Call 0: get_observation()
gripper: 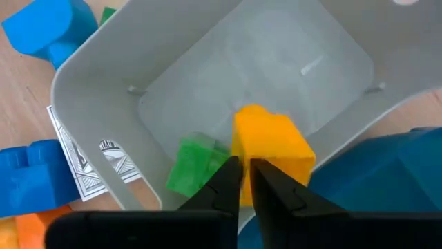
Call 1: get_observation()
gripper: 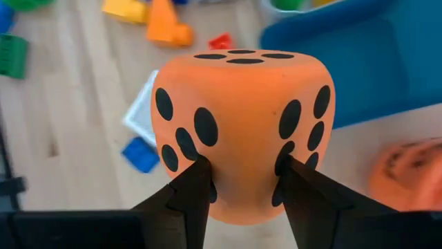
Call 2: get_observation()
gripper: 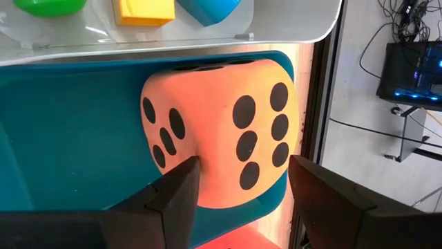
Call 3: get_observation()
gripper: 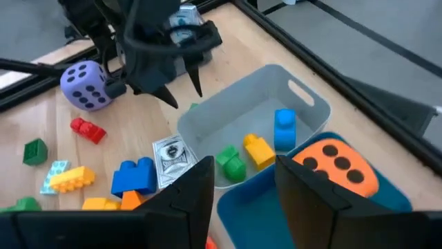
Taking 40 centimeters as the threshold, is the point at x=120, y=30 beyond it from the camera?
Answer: no
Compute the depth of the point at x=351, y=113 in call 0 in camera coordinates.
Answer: The camera is 16.4 centimeters from the point at x=351, y=113 in call 0.
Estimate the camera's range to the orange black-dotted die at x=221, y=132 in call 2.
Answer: The orange black-dotted die at x=221, y=132 in call 2 sits about 9.9 centimeters away.
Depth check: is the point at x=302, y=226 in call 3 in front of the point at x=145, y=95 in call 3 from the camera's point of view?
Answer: yes
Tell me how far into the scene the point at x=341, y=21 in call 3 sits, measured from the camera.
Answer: Depth: 175.8 centimeters.
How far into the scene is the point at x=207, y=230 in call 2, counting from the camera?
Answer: 16.3 centimeters from the camera.
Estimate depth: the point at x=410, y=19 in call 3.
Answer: Depth: 161.5 centimeters.
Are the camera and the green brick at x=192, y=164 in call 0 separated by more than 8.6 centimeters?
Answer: yes
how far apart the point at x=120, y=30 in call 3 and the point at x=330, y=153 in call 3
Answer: Roughly 29.1 centimeters.
